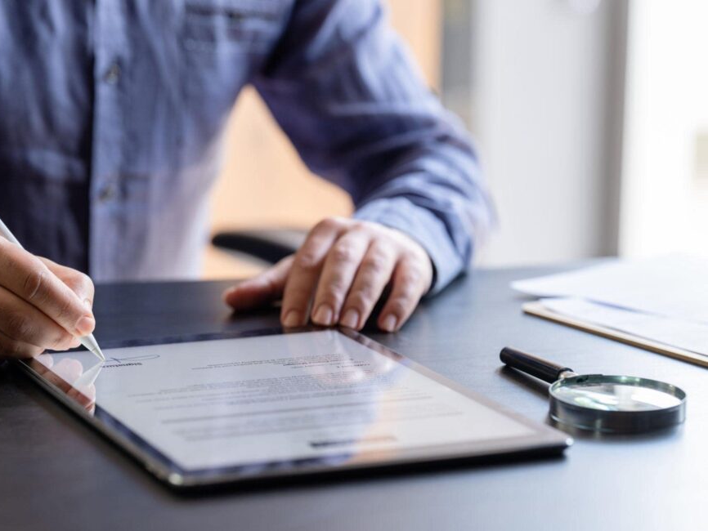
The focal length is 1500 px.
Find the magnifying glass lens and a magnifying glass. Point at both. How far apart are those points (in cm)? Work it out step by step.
Magnifying glass lens: pixel (616, 397), depth ≈ 73.8 cm
Magnifying glass: pixel (602, 397), depth ≈ 73.8 cm
Offset across the image ≈ 0.6 cm
Depth offset = 73.8 - 73.8 = 0.0 cm
Distance = √(offset across the image² + depth offset²) = √(0.6² + 0.0²) = 0.6 cm
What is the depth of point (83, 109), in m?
1.281
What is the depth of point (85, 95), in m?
1.280
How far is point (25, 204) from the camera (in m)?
1.275
